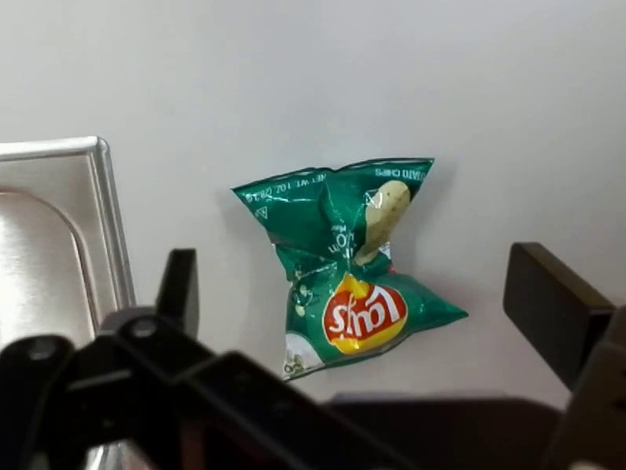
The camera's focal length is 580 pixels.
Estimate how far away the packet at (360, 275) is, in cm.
37.2
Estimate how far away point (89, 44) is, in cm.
36.9
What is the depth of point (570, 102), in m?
0.373
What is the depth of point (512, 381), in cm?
45.1
